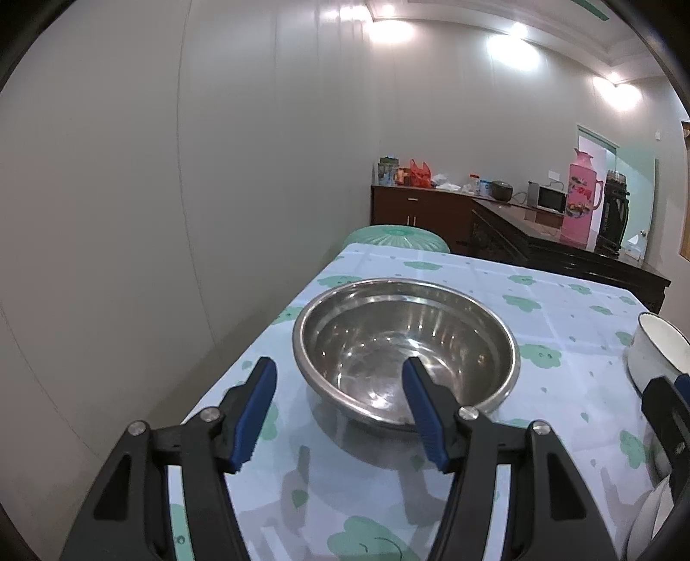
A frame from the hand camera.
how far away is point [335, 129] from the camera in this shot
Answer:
1.198 m.
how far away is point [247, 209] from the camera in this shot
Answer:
0.645 m.
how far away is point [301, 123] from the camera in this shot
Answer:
0.833 m.
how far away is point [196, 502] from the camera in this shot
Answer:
0.041 m.
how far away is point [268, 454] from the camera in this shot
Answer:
0.161 m.
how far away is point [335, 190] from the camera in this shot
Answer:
1.342 m.
